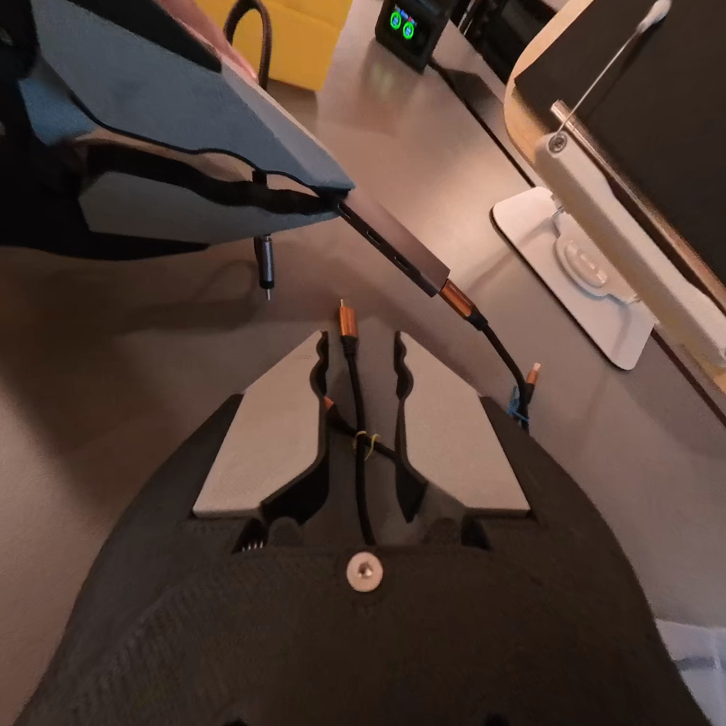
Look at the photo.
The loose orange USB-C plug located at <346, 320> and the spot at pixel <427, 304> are 8 cm apart.
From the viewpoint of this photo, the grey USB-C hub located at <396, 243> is 15 cm away.
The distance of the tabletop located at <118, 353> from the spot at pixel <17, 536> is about 8 cm.
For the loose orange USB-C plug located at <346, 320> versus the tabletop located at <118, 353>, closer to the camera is the tabletop.
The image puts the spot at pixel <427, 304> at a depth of 24 cm.
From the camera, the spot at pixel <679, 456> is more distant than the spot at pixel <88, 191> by 19 cm.
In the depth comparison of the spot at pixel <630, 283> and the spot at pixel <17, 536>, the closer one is the spot at pixel <17, 536>.
